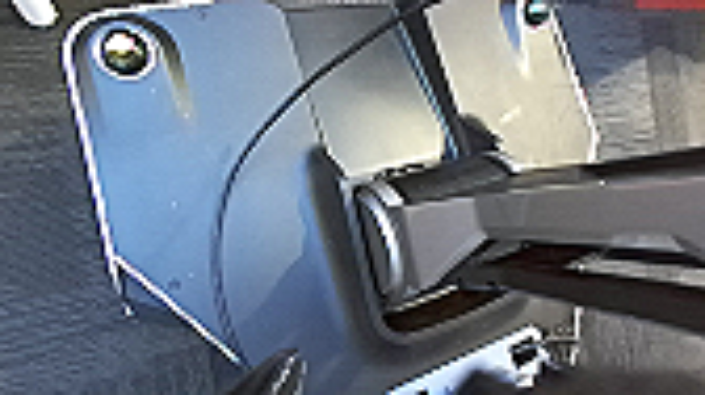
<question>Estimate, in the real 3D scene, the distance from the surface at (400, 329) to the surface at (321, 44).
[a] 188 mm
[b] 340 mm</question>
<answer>[b]</answer>
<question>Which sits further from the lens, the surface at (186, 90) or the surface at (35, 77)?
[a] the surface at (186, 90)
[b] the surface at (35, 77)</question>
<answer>[b]</answer>
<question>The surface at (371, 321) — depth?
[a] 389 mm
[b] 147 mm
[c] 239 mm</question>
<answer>[a]</answer>
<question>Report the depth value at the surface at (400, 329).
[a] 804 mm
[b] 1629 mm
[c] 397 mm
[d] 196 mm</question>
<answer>[c]</answer>
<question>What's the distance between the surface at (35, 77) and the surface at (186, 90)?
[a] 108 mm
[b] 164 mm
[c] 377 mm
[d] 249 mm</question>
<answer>[c]</answer>
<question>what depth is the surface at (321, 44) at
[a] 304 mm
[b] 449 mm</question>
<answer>[b]</answer>
